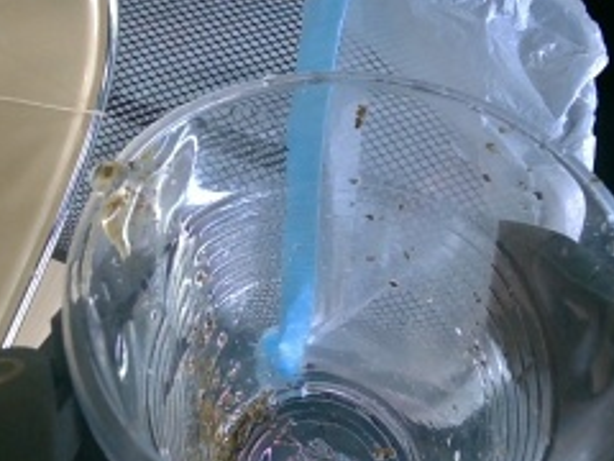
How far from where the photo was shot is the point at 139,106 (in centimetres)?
21.1

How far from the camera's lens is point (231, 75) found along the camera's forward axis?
8.48 inches

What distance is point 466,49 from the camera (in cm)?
20.0

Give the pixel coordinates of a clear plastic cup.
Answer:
(364, 300)

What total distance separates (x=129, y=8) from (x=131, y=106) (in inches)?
1.64

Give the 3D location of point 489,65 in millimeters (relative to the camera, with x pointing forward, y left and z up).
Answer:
(200, -65, 59)

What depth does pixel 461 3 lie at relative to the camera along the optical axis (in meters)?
0.200

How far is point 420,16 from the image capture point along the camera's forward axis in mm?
202

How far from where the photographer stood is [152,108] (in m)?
0.212

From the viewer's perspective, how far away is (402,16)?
20.3cm

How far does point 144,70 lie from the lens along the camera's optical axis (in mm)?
215

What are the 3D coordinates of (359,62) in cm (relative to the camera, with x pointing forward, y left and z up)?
(20.8, -1.9, 6.3)
